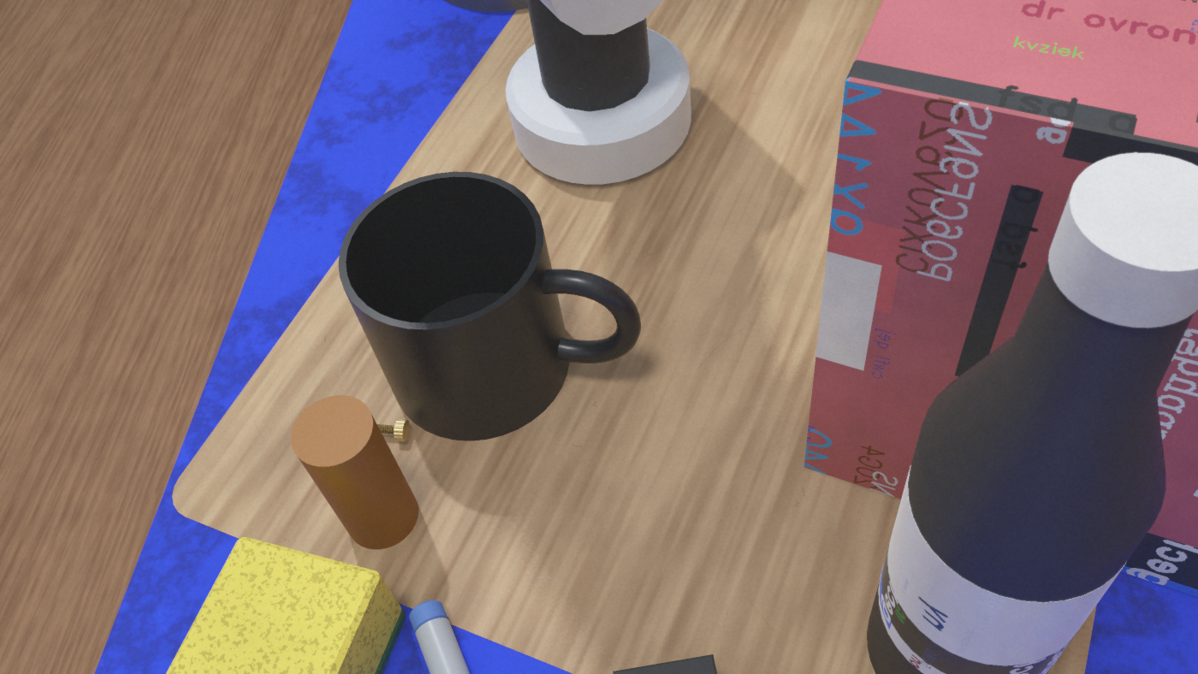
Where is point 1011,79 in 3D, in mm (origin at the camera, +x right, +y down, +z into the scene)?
(102, -64, 262)

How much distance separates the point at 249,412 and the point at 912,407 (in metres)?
0.289

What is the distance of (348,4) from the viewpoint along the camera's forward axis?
7.113 feet

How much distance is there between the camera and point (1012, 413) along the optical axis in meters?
0.241

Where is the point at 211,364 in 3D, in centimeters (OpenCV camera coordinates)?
(-60.4, 4.3, 164.6)

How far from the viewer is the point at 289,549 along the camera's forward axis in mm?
390

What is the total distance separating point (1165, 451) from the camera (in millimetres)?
328

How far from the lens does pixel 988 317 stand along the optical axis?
31.5 centimetres

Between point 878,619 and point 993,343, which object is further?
point 878,619

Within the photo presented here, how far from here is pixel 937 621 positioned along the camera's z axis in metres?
0.307

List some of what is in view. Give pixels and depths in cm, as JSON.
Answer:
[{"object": "mug", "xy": [458, 273], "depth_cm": 48.5}, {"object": "bolt", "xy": [397, 429], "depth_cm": 45.2}]

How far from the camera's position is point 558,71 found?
506 millimetres

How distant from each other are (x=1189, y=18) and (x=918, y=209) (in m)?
0.080

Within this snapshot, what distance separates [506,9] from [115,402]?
1242 millimetres

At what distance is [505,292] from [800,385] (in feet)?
0.471

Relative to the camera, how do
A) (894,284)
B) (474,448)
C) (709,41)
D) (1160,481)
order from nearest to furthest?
(1160,481) < (894,284) < (474,448) < (709,41)

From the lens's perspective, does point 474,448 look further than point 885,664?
Yes

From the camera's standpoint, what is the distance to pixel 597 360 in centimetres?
44.7
